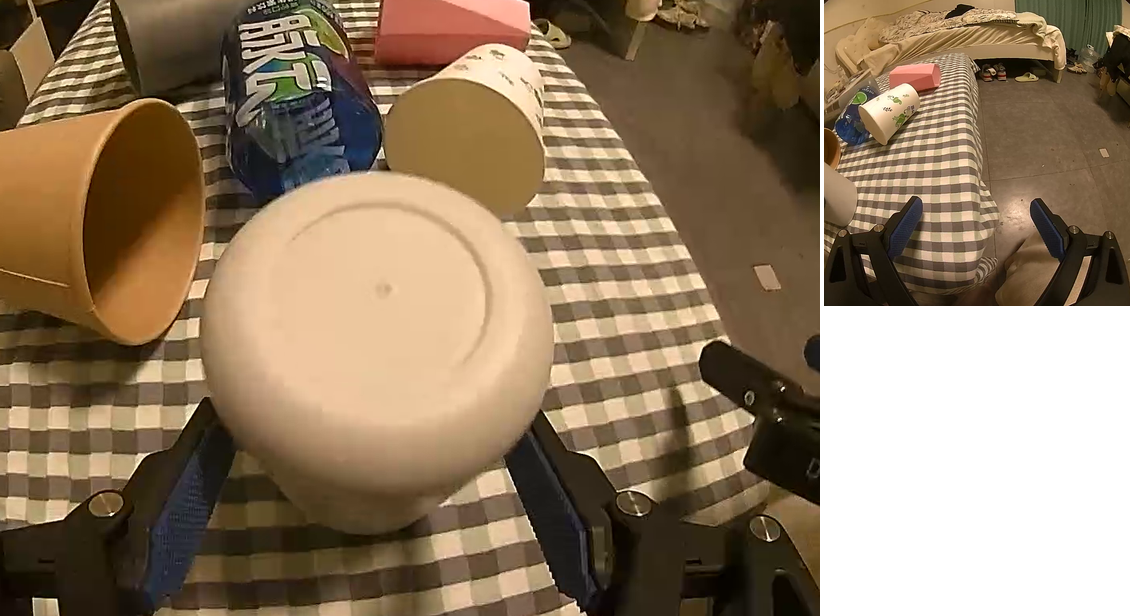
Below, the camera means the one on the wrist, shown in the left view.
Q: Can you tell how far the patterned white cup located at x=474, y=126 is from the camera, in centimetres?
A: 19.1 centimetres.
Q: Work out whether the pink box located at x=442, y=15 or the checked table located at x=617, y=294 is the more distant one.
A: The pink box.
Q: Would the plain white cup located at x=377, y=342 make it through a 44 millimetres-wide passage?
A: No.
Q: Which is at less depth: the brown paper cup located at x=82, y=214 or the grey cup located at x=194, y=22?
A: The brown paper cup.
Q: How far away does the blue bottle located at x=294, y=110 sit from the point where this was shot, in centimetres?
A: 17.9 centimetres.
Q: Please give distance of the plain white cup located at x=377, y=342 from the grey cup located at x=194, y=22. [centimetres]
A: 24.5 centimetres.
